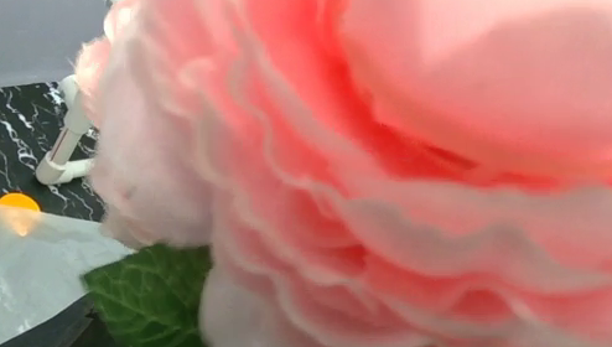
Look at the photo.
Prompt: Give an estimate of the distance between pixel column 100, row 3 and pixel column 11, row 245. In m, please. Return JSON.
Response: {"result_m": 0.416}

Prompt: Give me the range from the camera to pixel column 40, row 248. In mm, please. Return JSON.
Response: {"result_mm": 657}

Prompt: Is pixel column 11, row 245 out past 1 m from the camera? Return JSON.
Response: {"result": false}

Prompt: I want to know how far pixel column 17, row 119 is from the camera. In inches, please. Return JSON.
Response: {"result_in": 30.6}

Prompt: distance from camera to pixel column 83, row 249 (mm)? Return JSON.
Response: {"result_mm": 707}

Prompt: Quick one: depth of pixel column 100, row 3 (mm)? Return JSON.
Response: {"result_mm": 834}

